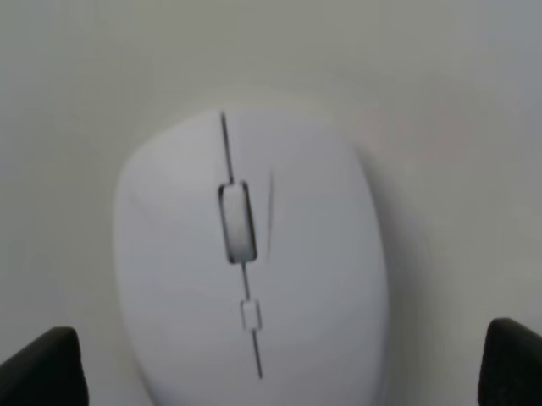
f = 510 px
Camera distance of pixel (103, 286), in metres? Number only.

0.150

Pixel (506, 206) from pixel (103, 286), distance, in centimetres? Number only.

11.6

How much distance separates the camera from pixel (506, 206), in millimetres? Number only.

143

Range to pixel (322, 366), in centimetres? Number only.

12.2

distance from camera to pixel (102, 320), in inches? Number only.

6.1

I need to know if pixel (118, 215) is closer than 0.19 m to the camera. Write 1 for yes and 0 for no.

1

